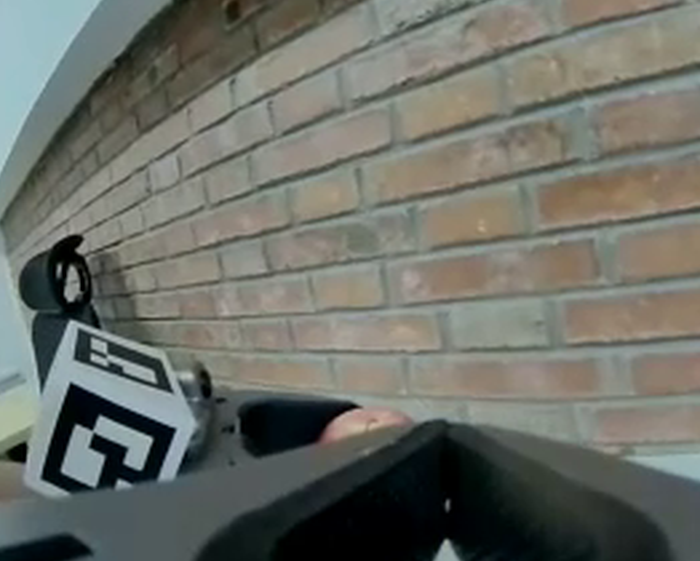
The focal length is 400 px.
In this photo, of the spot at pixel [153, 343] and the spot at pixel [647, 295], the more distant one is the spot at pixel [153, 343].
Relative to the camera, the spot at pixel [239, 340] sits at a depth of 663 mm.
In camera coordinates, the spot at pixel [434, 255] has a depth of 406 mm.
The segment joining the spot at pixel [685, 105] and the spot at pixel [647, 295] has a length of 166 mm.
Measured from the camera, the closer of the spot at pixel [466, 33] and the spot at pixel [391, 148] is the spot at pixel [466, 33].
The spot at pixel [685, 105] has a depth from the camera of 222 mm.
